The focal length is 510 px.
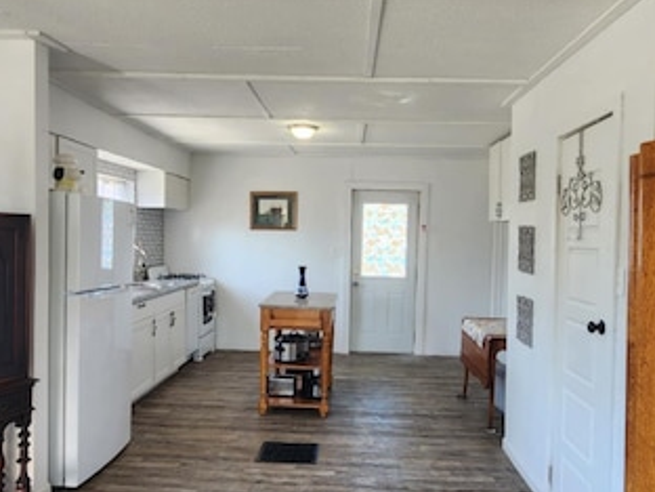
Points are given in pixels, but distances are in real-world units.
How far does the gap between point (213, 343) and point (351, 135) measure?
303 cm

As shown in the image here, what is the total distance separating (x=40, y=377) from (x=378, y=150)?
4.11 meters

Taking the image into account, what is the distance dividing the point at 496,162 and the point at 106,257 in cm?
323

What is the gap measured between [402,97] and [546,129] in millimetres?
1037

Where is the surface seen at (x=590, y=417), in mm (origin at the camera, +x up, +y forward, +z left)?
(-764, 2226, -1175)

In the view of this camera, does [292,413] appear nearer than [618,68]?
No

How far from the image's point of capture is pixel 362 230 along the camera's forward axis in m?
6.17

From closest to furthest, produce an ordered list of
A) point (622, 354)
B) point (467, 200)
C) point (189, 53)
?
point (622, 354) → point (189, 53) → point (467, 200)

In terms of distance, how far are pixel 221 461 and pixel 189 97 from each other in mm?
2435

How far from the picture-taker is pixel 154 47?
2665 mm

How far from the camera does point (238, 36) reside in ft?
8.12

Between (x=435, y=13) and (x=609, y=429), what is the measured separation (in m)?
1.86

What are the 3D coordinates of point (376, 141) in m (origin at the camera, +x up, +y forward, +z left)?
(1.04, 5.22, -0.51)

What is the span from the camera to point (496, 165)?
14.7 feet

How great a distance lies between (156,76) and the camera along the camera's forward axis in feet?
10.3

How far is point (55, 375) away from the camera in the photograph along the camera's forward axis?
283 cm

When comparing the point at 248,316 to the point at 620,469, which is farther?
the point at 248,316

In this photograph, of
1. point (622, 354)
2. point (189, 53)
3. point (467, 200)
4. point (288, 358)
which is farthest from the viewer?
point (467, 200)

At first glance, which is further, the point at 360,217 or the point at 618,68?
the point at 360,217

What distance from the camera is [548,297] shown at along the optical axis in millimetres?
2667

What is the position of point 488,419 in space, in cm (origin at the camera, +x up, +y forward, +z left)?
(-137, 397, -127)

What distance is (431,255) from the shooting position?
604 centimetres

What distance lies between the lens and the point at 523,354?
310 centimetres
